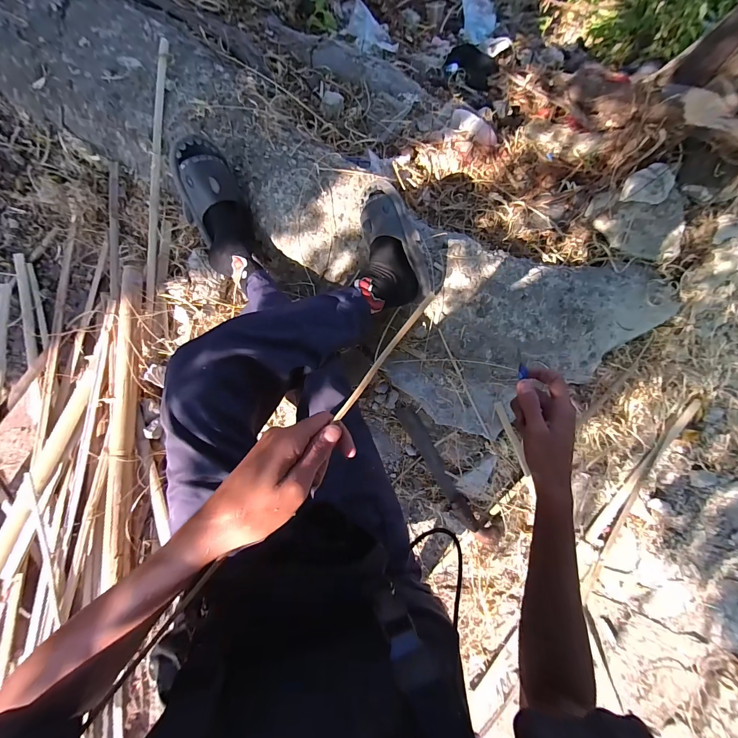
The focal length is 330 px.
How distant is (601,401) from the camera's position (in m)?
0.920

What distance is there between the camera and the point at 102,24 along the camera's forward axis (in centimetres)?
85.0

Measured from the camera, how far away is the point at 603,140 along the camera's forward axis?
1094 millimetres

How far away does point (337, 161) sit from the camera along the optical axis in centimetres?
90.9

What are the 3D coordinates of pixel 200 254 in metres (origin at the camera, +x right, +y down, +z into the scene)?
(-0.459, -0.313, 0.901)

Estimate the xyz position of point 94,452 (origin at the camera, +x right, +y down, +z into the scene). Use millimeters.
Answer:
(-653, 198, 786)

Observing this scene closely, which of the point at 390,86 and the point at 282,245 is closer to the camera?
the point at 282,245

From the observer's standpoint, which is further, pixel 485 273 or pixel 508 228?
pixel 508 228

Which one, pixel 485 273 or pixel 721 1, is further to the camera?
pixel 721 1

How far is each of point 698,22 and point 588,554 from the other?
205.9 centimetres

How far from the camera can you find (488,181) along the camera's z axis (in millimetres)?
1108

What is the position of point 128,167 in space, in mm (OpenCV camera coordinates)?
(-658, -550, 905)

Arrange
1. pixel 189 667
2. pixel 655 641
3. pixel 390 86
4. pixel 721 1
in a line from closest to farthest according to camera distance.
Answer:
pixel 189 667
pixel 655 641
pixel 390 86
pixel 721 1

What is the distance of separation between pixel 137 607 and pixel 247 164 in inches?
37.40

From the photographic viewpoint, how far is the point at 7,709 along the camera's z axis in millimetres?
263

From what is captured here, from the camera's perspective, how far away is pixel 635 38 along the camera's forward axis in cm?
143.7

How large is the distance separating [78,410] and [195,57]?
981 mm

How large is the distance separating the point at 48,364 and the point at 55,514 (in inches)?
13.96

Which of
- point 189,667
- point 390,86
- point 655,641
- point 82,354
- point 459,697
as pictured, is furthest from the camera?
point 390,86

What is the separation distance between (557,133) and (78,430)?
172.9 cm

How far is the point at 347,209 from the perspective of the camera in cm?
87.0

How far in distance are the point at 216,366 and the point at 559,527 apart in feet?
1.631

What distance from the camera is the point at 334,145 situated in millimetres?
1056
